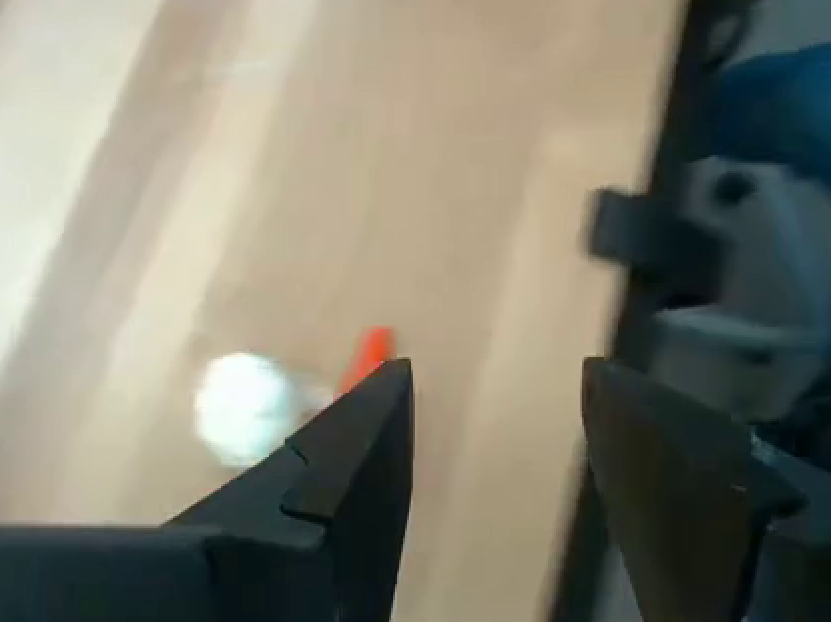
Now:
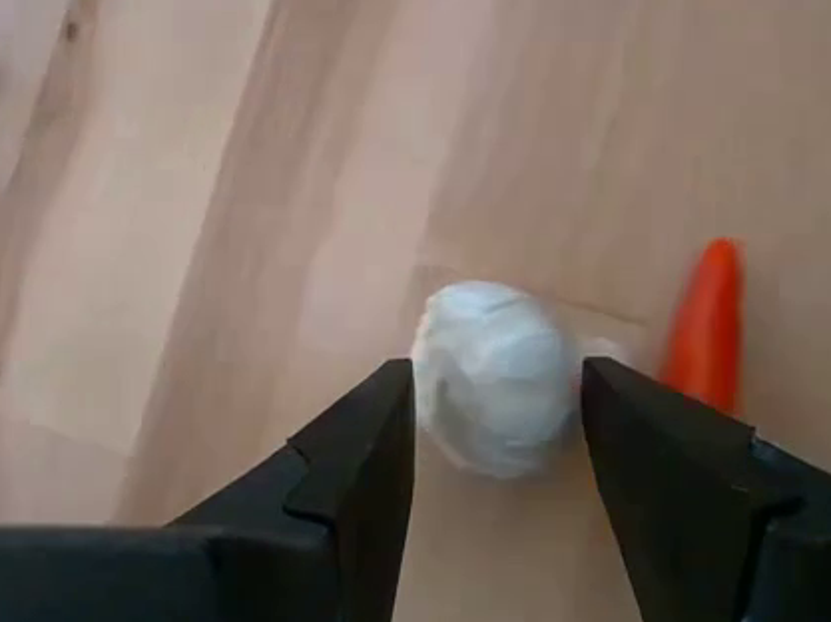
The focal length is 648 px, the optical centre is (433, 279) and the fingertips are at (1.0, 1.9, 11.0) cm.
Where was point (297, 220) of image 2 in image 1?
[103, 297]
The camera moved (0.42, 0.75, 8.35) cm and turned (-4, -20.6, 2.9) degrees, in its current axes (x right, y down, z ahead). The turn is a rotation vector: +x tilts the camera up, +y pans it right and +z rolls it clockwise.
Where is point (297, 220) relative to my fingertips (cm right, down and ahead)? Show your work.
Match in image 1: (103, 297)
Lens distortion: small
Corrected for the turn = (103, 297) rotated by (4, 20.6, -2.9) degrees = (361, 261)
Parallax in x = 361 - 297 = 64 px
Pixels from centre = 361 - 433 = -72 px
Depth = (focal length * move right - pixels from centre * move ahead) / parallax = (648 * 0.42 - (-72) * 8.35) / 64 = (272.16 - (-601.2)) / 64 = 873.36 / 64 = 13.6 cm
Right of the camera = (x - centre x) * depth / focal length = (297 - 433) * 13.6 / 648 = -2.9 cm
Down from the camera = (y - centre y) * depth / focal length = (220 - 279) * 13.6 / 648 = -1.2 cm
Offset = (right, down, depth) - fingertips = (-2.9, -1.2, 13.6) - (1.0, 1.9, 11.0) = (-3.9, -3.1, 2.6) cm
Between the fingers? no
